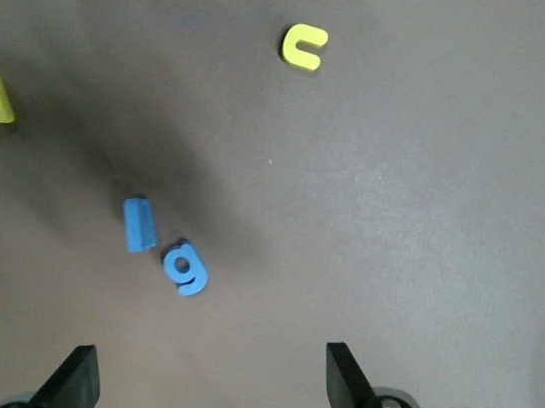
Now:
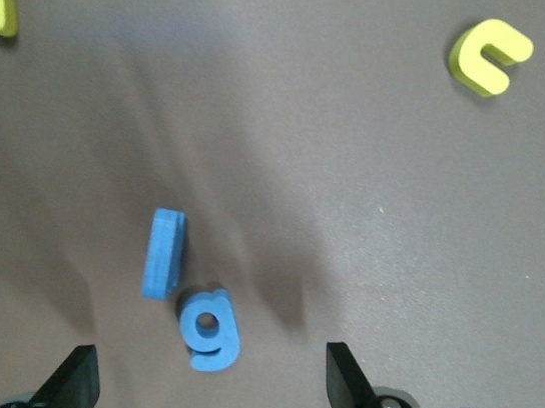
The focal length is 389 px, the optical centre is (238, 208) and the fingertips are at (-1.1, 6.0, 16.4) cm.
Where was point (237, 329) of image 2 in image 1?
[202, 263]
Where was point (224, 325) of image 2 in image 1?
[193, 262]
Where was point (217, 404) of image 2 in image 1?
[204, 315]
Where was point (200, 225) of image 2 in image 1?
[159, 203]
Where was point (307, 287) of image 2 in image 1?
[240, 227]
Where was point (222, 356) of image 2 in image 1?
[197, 282]
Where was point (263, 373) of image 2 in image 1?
[228, 288]
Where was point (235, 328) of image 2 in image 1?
[201, 263]
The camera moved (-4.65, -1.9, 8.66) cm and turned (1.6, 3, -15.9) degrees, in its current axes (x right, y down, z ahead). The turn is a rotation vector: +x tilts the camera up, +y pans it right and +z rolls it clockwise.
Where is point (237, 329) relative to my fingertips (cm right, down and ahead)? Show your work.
Match in image 1: (202, 263)
Lens distortion: small
Corrected for the turn = (202, 263) rotated by (-1.6, -3, 15.9) degrees = (166, 259)
Parallax in x = 166 − 237 = -71 px
Pixels from centre = 166 − 238 = -72 px
Depth = (focal length × move right − pixels from centre × move ahead) ÷ parallax = (389 × (-4.65) − (-72) × 8.66) ÷ (-71) = (-1808.85 − (-623.52)) ÷ (-71) = -1185.33 ÷ (-71) = 16.7 cm
Right of the camera = (x − centre x) × depth ÷ focal length = (237 − 238) × 16.7 ÷ 389 = 0.0 cm
Down from the camera = (y − centre y) × depth ÷ focal length = (329 − 208) × 16.7 ÷ 389 = 5.2 cm
From the fingertips = (right, down, depth) − fingertips = (0.0, 5.2, 16.7) − (-1.1, 6.0, 16.4) = (1.1, -0.8, 0.3) cm
Between the fingers? yes
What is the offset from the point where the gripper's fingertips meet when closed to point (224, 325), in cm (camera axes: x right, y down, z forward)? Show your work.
Match in image 1: (193, 262)
Lens distortion: small
Corrected for the turn = (193, 262) rotated by (-1.6, -3, 15.9) degrees = (157, 256)
Parallax in y = 256 − 325 = -69 px
Pixels from centre = 256 − 208 = 48 px
Depth = (focal length × move down − pixels from centre × move ahead) ÷ parallax = (389 × (-1.9) − 48 × 8.66) ÷ (-69) = (-739.1 − 415.68) ÷ (-69) = -1154.78 ÷ (-69) = 16.7 cm
Right of the camera = (x − centre x) × depth ÷ focal length = (224 − 238) × 16.7 ÷ 389 = -0.6 cm
Down from the camera = (y − centre y) × depth ÷ focal length = (325 − 208) × 16.7 ÷ 389 = 5.0 cm
From the fingertips = (right, down, depth) − fingertips = (-0.6, 5.0, 16.7) − (-1.1, 6.0, 16.4) = (0.5, -1.0, 0.3) cm
Between the fingers? maybe
